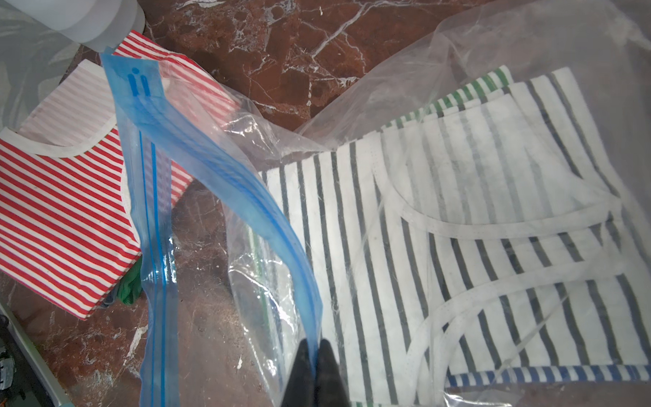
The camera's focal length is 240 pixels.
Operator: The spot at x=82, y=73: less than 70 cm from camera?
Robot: yes
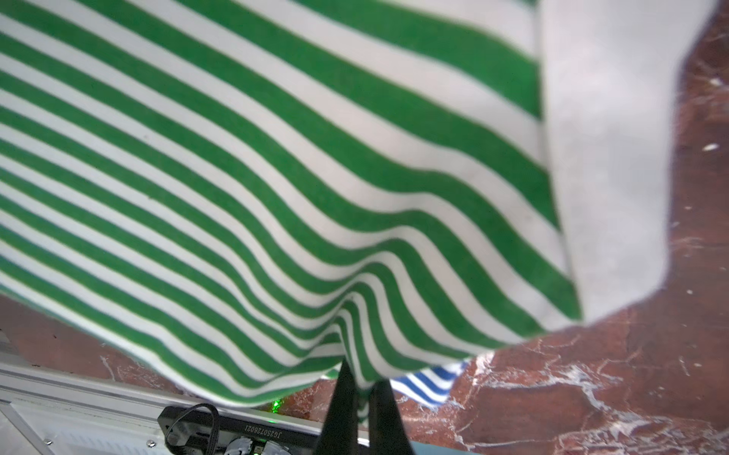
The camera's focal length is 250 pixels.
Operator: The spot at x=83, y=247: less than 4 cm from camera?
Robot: no
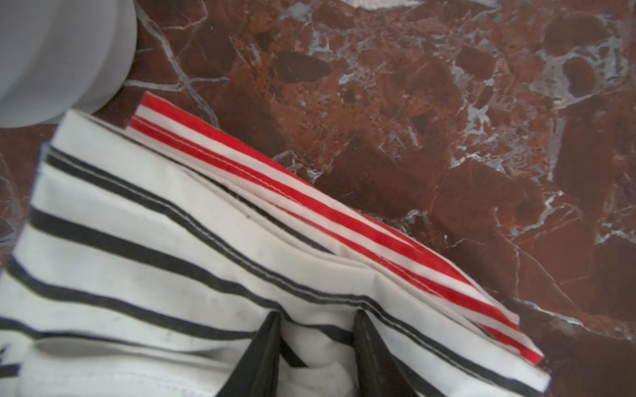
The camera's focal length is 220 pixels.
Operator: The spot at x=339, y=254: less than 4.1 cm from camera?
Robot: no
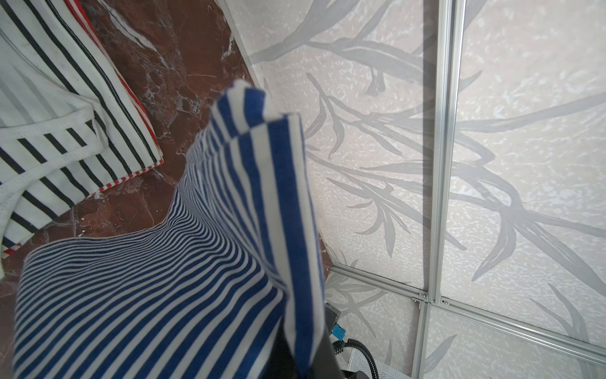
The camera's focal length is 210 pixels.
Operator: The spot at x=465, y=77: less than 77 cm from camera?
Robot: yes
